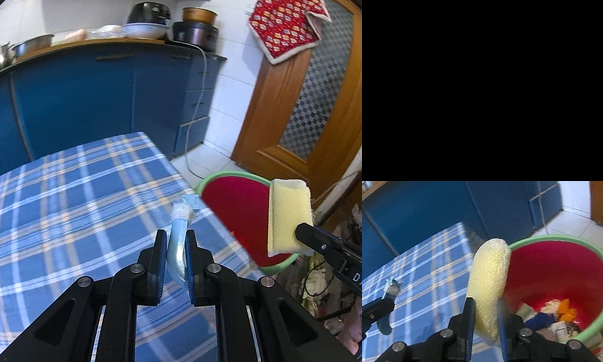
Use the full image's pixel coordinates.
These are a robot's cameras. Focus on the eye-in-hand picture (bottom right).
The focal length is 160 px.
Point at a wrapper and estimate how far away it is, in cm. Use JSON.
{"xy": [391, 287], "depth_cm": 17.1}
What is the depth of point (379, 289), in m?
0.389
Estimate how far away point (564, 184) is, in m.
1.057
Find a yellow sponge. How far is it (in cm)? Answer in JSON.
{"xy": [490, 282], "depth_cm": 12.6}
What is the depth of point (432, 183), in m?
0.627
